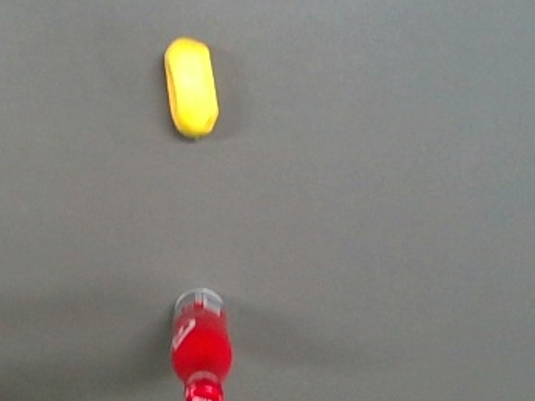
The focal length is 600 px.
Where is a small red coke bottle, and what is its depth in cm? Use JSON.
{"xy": [202, 346], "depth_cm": 48.5}
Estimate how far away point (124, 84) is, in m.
0.550
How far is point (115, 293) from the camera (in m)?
0.605
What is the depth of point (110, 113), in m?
0.557
